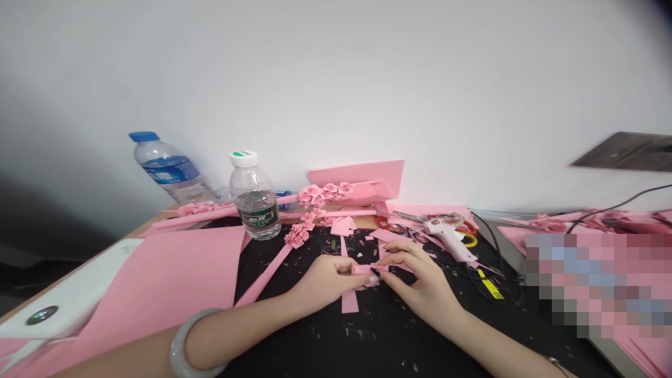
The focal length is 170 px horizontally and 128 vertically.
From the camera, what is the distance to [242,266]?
0.283 m

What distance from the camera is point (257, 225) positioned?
0.935 ft

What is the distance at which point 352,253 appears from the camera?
31.9cm

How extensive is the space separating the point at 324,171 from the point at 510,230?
46.6cm

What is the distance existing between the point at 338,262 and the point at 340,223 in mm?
136

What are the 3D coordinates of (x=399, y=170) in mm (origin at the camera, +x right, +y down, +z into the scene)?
(141, -54, 372)

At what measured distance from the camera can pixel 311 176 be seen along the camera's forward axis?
1.229 ft

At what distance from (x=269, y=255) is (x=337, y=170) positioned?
254 millimetres

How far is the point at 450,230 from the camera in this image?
0.343 m

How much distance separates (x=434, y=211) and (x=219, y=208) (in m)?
0.506

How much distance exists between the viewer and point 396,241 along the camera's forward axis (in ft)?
0.804

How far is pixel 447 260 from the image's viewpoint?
12.59 inches

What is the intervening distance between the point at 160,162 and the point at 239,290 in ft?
1.002

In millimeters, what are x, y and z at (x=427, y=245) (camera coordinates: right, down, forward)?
(193, 159, 351)

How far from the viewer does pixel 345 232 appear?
35.8 cm

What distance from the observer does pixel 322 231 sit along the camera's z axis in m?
0.363

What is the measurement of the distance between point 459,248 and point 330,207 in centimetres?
29.5

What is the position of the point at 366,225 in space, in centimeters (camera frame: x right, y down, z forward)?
(7.3, 11.4, 39.3)
